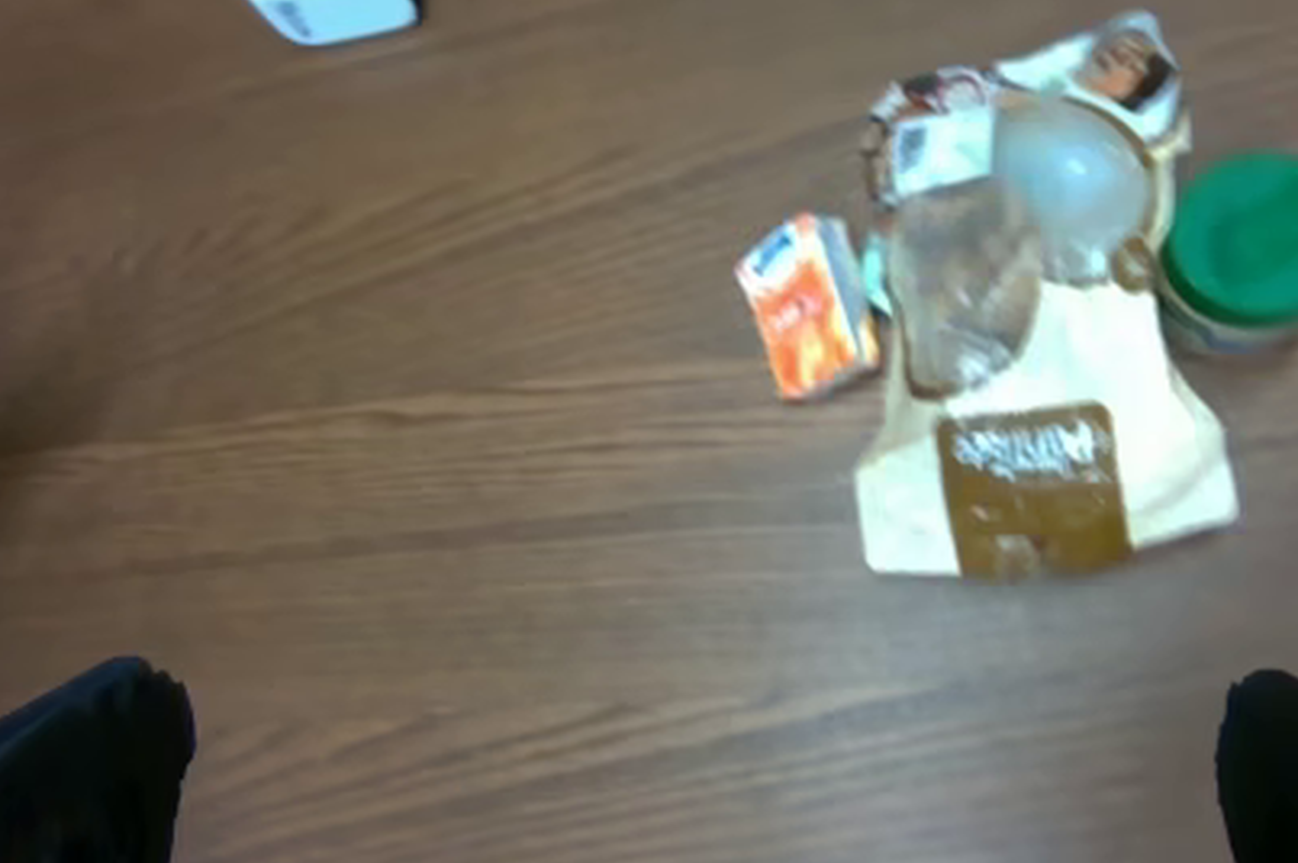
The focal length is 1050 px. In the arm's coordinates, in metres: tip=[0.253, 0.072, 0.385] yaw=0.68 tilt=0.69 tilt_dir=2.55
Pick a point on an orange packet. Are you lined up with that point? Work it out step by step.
Orange packet: pixel (800, 275)
Going straight down, the gripper lands at: (932, 606)
Gap right in the image ≈ -0.052 m
Gap up in the image ≈ 0.149 m
Image right, in the arm's axes = (cos(yaw), sin(yaw)) = (cos(0.68), sin(0.68)) = (0.778, 0.629)
Image up, in the arm's axes = (-sin(yaw), cos(yaw)) = (-0.629, 0.778)
Move = gap right * image right + gap up * image up = -0.052 * (0.778, 0.629) + 0.149 * (-0.629, 0.778) = (-0.134, 0.083) m
Target = tip + move = (0.253, 0.072) + (-0.134, 0.083) = (0.119, 0.155) m
Length of the move = sqrt((-0.134)^2 + 0.083^2) = 0.158 m
Lined up (within 0.02 m)? 0.158 >= 0.02, so no
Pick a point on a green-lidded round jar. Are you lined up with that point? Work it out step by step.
Green-lidded round jar: pixel (1257, 249)
Going straight down, the gripper lands at: (932, 606)
Gap right in the image ≈ 0.129 m
Gap up in the image ≈ 0.135 m
Image right, in the arm's axes = (cos(yaw), sin(yaw)) = (cos(0.68), sin(0.68)) = (0.778, 0.629)
Image up, in the arm's axes = (-sin(yaw), cos(yaw)) = (-0.629, 0.778)
Move = gap right * image right + gap up * image up = 0.129 * (0.778, 0.629) + 0.135 * (-0.629, 0.778) = (0.015, 0.186) m
Target = tip + move = (0.253, 0.072) + (0.015, 0.186) = (0.268, 0.258) m
Length of the move = sqrt(0.015^2 + 0.186^2) = 0.187 m
Lined up (within 0.02 m)? 0.187 >= 0.02, so no
